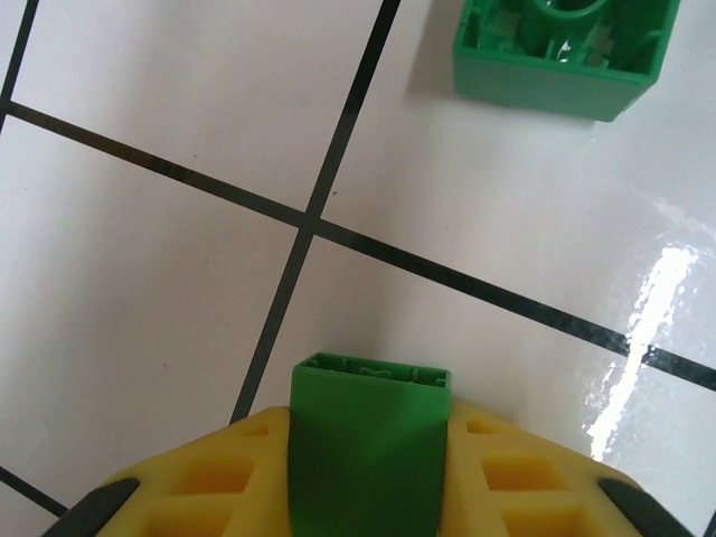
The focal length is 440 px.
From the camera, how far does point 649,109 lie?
85mm

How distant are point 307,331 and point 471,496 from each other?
0.053 meters

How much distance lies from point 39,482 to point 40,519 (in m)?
0.010

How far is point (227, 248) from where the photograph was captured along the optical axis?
108 mm

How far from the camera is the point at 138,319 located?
114 millimetres

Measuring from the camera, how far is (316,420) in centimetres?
8.4

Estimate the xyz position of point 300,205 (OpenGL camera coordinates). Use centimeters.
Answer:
(-1.3, 1.5, -10.3)

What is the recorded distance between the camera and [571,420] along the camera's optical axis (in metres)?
0.089

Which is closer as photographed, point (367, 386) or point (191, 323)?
point (367, 386)

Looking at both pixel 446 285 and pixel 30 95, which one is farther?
pixel 30 95

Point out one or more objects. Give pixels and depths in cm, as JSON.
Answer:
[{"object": "green lego", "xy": [369, 449], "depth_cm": 8.1}]

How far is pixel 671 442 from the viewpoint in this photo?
85mm

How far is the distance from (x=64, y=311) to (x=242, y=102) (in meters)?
0.075

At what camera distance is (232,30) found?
0.107 m

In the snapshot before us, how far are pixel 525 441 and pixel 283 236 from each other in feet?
0.216

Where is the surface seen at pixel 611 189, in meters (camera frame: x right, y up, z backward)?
(0.051, 0.016, -0.087)

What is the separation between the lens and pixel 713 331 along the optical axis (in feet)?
0.273
